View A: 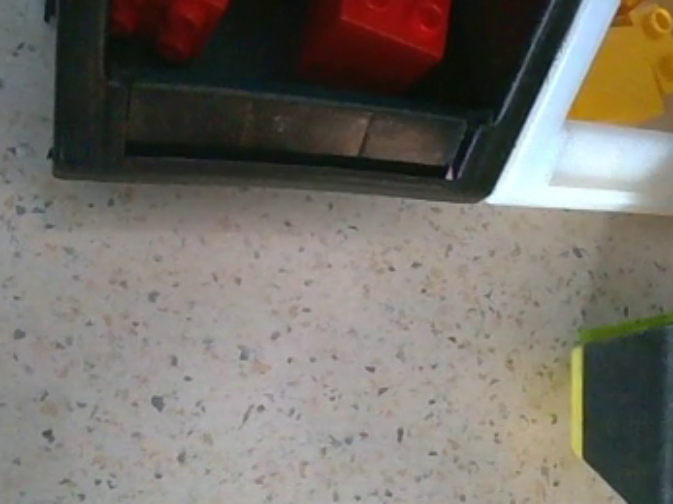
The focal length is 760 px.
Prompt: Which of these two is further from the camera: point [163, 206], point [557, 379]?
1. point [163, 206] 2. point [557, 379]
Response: 2.

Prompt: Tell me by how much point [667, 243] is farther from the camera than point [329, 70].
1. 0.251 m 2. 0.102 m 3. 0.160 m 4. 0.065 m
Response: 4.

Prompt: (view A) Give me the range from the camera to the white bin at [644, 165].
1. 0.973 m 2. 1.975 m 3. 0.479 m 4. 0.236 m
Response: 4.

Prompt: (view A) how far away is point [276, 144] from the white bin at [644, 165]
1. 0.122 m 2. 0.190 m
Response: 1.

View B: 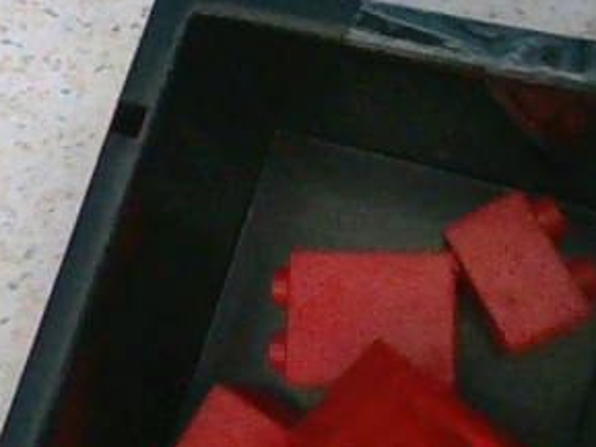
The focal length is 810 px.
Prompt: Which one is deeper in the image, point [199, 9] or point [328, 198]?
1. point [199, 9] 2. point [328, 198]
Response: 2.

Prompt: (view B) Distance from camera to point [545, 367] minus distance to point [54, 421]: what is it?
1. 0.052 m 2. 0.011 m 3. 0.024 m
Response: 1.

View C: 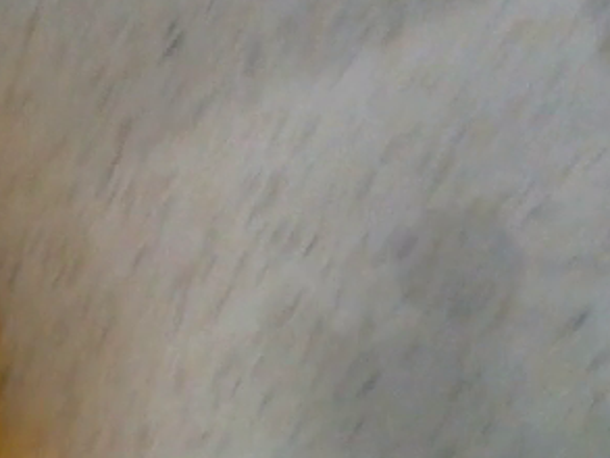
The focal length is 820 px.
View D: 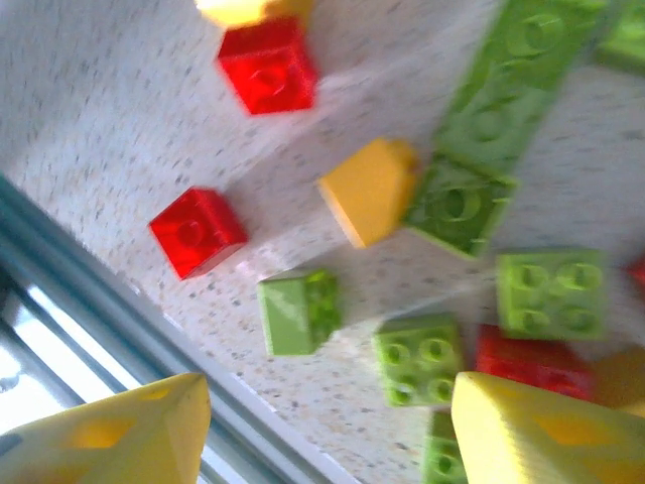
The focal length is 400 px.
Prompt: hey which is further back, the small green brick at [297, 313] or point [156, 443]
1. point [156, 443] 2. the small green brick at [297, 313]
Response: 2.

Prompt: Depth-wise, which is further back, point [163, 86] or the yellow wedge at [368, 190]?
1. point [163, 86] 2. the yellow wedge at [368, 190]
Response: 1.

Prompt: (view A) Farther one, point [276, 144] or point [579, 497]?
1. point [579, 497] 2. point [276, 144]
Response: 1.

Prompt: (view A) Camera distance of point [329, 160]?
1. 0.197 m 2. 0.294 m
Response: 1.

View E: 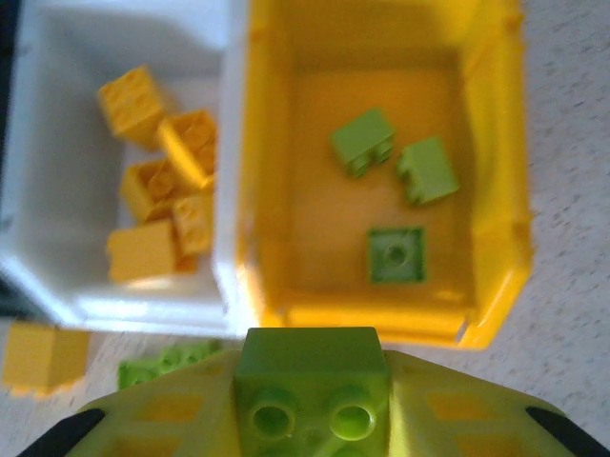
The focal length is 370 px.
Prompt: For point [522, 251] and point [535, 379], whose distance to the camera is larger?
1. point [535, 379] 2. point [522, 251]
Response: 1.

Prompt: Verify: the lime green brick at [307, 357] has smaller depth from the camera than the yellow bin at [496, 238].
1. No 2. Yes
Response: 2.

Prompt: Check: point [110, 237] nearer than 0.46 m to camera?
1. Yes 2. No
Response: 1.

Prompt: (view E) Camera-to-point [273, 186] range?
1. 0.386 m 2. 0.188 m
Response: 2.

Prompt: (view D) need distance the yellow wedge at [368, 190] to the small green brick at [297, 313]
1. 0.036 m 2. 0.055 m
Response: 2.

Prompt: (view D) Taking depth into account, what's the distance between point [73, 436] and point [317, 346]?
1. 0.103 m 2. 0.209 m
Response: 1.

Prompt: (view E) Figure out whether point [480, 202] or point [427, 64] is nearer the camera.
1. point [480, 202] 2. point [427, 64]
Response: 1.

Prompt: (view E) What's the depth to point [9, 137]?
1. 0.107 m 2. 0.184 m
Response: 2.

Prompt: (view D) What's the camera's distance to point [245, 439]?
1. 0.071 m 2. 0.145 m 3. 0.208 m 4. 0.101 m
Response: 3.

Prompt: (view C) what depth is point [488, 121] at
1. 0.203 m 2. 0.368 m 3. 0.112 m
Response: 1.

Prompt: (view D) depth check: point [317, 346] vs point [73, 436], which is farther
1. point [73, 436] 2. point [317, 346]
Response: 2.

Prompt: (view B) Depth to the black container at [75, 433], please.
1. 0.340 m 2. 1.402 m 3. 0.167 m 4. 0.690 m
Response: 3.

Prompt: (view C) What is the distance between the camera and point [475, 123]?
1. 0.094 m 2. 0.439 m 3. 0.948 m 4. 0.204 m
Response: 4.

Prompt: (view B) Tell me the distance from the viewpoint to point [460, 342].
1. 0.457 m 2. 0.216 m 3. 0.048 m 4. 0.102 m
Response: 2.

